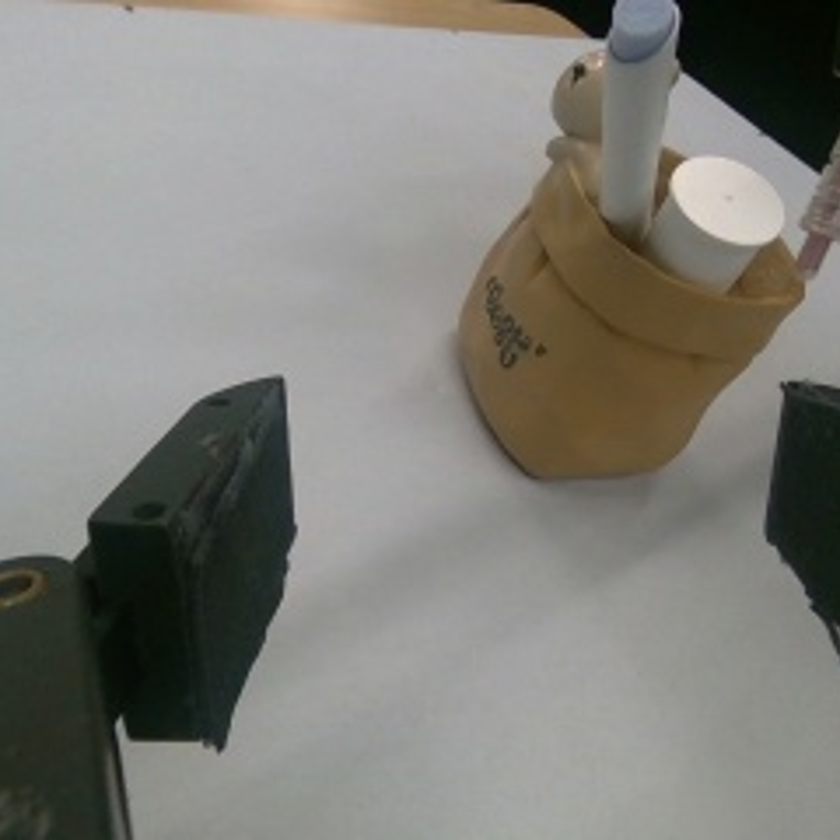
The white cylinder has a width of 2.4 centimeters.
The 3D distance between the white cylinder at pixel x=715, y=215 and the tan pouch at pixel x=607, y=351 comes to 4.2 centimeters.
